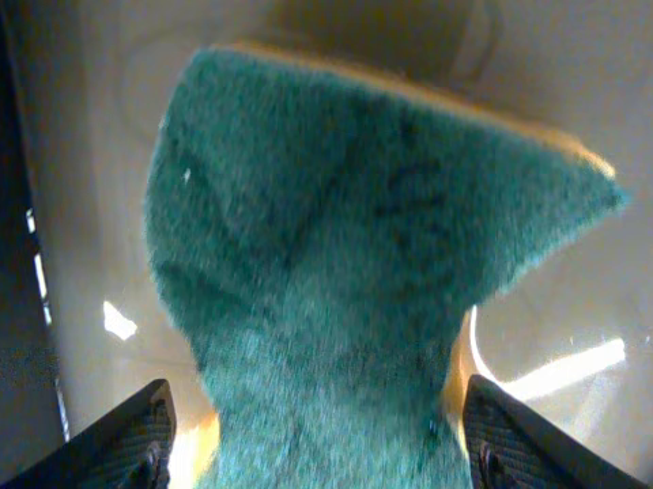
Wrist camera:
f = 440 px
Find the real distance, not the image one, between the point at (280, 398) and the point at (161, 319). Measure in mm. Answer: roughly 49 millimetres
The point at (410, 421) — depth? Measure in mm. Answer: roughly 85 millimetres
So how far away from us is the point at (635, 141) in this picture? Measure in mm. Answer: roughly 87 millimetres
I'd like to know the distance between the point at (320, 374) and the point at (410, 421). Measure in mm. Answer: roughly 20 millimetres
